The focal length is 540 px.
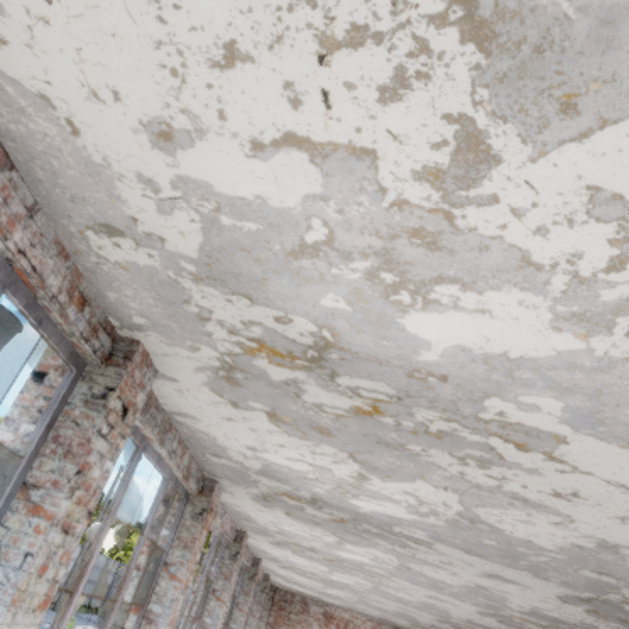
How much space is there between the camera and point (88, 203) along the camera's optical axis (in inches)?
109

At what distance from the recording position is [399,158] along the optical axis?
1966 mm

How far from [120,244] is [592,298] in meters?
2.43

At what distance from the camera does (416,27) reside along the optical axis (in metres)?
1.52

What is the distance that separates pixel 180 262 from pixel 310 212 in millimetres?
1033

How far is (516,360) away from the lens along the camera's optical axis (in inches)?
118

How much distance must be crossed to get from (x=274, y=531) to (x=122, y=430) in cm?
733

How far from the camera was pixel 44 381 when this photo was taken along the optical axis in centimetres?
409

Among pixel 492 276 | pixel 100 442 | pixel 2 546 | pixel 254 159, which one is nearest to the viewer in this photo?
pixel 254 159

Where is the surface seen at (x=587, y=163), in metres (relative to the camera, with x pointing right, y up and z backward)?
(0.90, 0.51, -1.78)

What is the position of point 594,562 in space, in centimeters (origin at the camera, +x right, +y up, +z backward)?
(288, -252, -605)

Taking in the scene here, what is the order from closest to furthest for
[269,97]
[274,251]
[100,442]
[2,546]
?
[269,97] < [274,251] < [2,546] < [100,442]

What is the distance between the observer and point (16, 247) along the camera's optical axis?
9.31ft

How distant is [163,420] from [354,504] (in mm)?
2687

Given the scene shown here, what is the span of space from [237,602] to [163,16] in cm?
1643

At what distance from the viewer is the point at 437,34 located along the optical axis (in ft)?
4.99

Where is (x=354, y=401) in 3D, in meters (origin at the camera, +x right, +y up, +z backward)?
(0.28, -0.62, -4.12)

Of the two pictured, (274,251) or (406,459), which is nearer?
(274,251)

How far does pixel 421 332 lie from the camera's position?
2997mm

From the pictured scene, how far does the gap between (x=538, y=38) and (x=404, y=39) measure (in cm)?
37

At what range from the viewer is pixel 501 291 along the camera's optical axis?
250 cm

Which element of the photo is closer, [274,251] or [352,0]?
[352,0]

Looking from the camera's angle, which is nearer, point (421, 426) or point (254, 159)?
point (254, 159)
